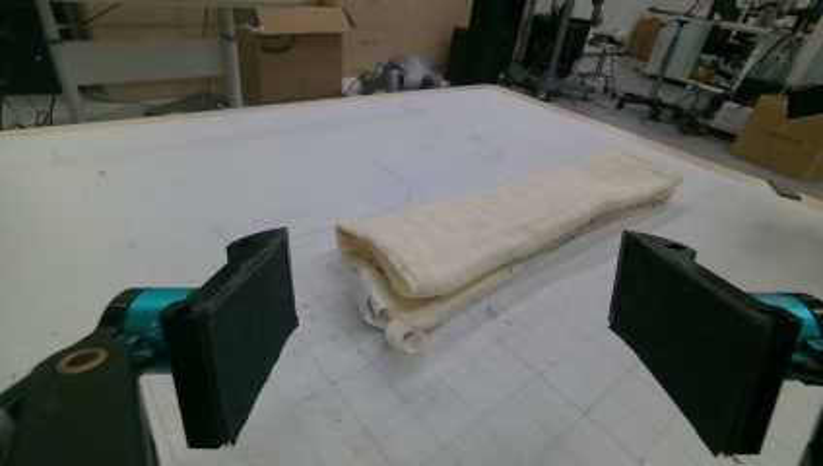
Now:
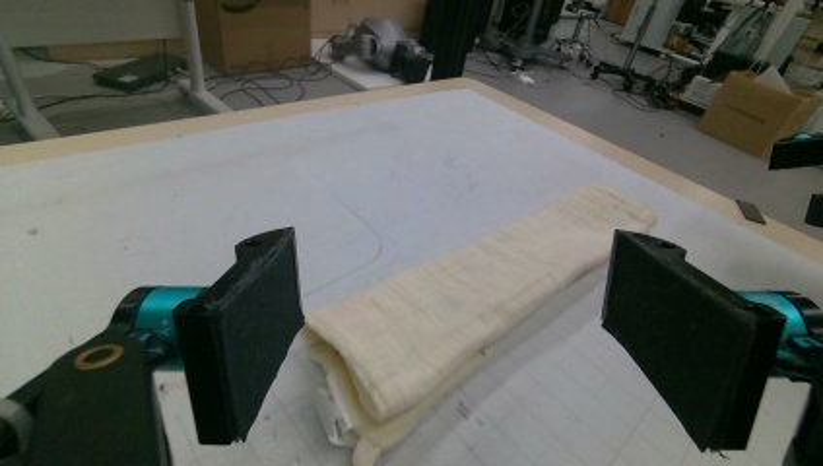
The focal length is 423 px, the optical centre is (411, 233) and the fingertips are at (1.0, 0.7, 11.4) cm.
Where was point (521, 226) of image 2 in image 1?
[545, 176]
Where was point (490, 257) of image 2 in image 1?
[515, 196]
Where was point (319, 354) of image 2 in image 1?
[353, 261]
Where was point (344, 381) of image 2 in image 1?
[377, 276]
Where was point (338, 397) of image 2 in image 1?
[372, 286]
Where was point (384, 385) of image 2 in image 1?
[415, 268]
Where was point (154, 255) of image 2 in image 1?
[204, 192]
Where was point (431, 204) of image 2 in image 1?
[459, 167]
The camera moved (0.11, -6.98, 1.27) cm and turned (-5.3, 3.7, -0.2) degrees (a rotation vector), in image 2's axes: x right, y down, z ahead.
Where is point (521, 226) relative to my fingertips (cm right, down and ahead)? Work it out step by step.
Match in image 1: (545, 176)
Lens distortion: small
With the camera's turn undone = (545, 176) rotated by (5.3, -3.7, 0.2) degrees = (518, 137)
Shift in y = 137 - 226 = -89 px
Pixels from centre = 137 - 233 = -96 px
Depth = (focal length * move down - pixels from centre * move ahead) / shift = (423 * (-6.98) - (-96) * 1.27) / (-89) = (-2952.54 - (-121.92)) / (-89) = -2830.62 / (-89) = 31.8 cm
Right of the camera = (x - centre x) * depth / focal length = (521 - 411) * 31.8 / 423 = 8.3 cm
Down from the camera = (y - centre y) * depth / focal length = (226 - 233) * 31.8 / 423 = -0.5 cm
From the fingertips = (right, down, depth) - fingertips = (8.3, -0.5, 31.8) - (1.0, 0.7, 11.4) = (7.3, -1.2, 20.4) cm
Is that point where the fingertips would close? no
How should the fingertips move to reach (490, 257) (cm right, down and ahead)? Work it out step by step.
Match in image 1: (515, 196)
Lens distortion: small
With the camera's turn undone = (515, 196) rotated by (5.3, -3.7, 0.2) degrees = (488, 157)
Shift in y = 157 - 257 = -100 px
Pixels from centre = 157 - 233 = -76 px
Depth = (focal length * move down - pixels from centre * move ahead) / shift = (423 * (-6.98) - (-76) * 1.27) / (-100) = (-2952.54 - (-96.52)) / (-100) = -2856.02 / (-100) = 28.6 cm
Right of the camera = (x - centre x) * depth / focal length = (490 - 411) * 28.6 / 423 = 5.3 cm
Down from the camera = (y - centre y) * depth / focal length = (257 - 233) * 28.6 / 423 = 1.6 cm
From the fingertips = (right, down, depth) - fingertips = (5.3, 1.6, 28.6) - (1.0, 0.7, 11.4) = (4.3, 0.9, 17.2) cm
Is that point where the fingertips would close? no
